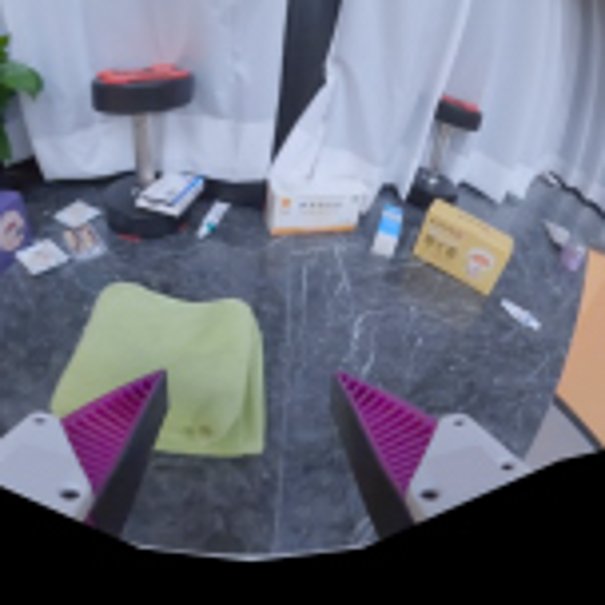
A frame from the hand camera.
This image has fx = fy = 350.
In this image, the depth of the spot at 141,73 is roughly 37.4 cm.
The camera is separated from the spot at 483,260 by 54.8 cm.
From the lens, the spot at 320,483 is about 31.5 cm away.
Measured from the camera, the farther of the spot at 515,201 and the spot at 49,93 is the spot at 515,201.
The estimated distance from the spot at 435,113 to the spot at 49,93 is 74.9 cm.
Out of the spot at 264,37 and the spot at 435,113, closest to the camera is the spot at 264,37.
